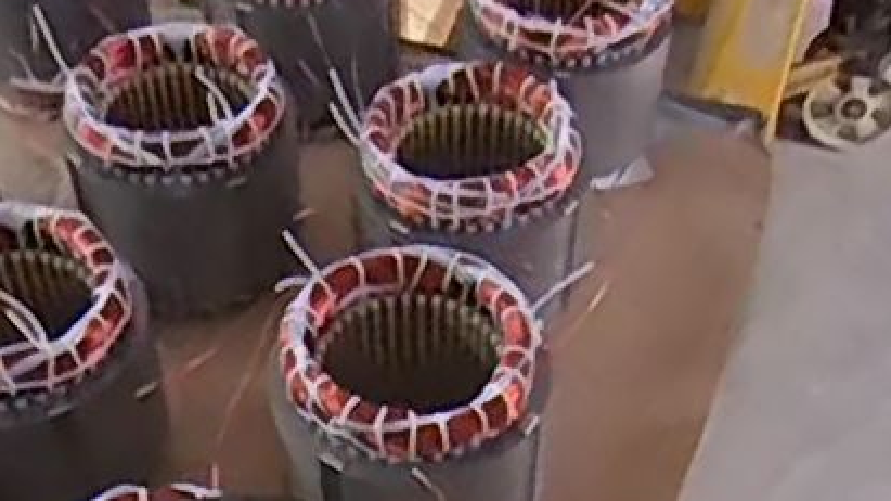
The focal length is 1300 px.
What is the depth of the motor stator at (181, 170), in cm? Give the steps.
Edges: (181, 20), (181, 320)
Actual size ~ 21.5 cm
Size in the image = 320 - 20 = 300 px
Distance from the camera = focal length * actual size / size in the image = 1300 * 21.5 / 300 = 93.2 cm
